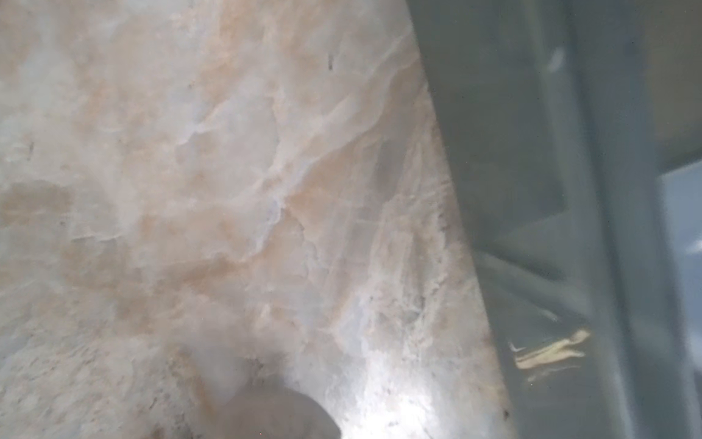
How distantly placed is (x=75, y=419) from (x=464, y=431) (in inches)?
3.81

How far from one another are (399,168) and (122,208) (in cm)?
6.2

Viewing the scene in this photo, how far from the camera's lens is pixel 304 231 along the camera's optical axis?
92 mm

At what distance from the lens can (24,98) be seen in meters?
0.07

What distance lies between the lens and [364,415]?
0.10m

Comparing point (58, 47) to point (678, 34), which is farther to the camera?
point (678, 34)

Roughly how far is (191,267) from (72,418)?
1.82 inches

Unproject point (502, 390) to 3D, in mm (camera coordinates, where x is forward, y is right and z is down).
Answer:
(110, 36, 40)

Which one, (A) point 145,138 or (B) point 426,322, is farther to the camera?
(B) point 426,322

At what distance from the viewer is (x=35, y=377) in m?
0.08

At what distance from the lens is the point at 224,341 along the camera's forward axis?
0.09 m

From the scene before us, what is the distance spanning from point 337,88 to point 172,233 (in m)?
0.05

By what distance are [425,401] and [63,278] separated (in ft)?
0.30

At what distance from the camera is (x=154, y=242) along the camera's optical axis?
85 millimetres

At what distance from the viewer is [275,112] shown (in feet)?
0.28

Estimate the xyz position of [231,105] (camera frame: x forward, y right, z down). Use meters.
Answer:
(0.085, -0.026, -0.022)

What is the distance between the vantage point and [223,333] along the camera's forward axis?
0.300 ft

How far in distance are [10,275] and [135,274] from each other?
0.092 ft

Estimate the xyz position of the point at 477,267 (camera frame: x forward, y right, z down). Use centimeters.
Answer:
(10.1, 2.7, 1.1)

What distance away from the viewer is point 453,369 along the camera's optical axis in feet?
0.35
